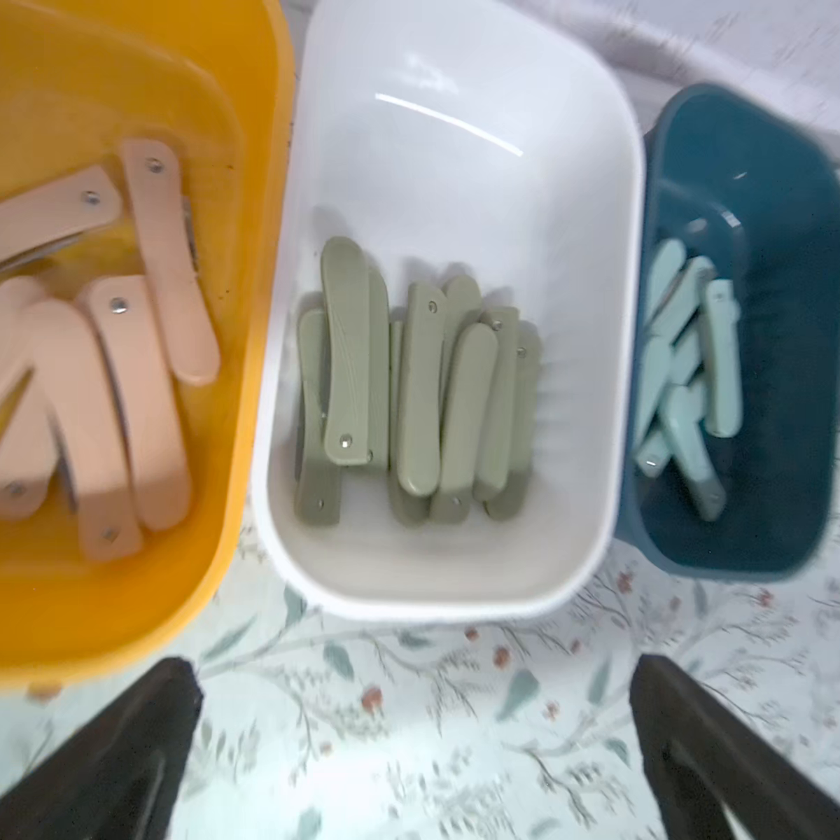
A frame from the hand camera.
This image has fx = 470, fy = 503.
lateral delta fingertips to the yellow box at x=5, y=638
Answer: 0.131 metres left.
lateral delta fingertips to the teal box at x=754, y=509
Answer: 0.217 metres right.
lateral delta fingertips to the white box at x=463, y=145
Answer: 0.020 metres right.
In the wrist-mounted camera's frame, is an up or a down shift needed to point at the white box at x=463, y=145?
Answer: Up.
0.08 metres forward along the gripper axis — would that still leave it short of the teal box at x=754, y=509?
Answer: Yes.
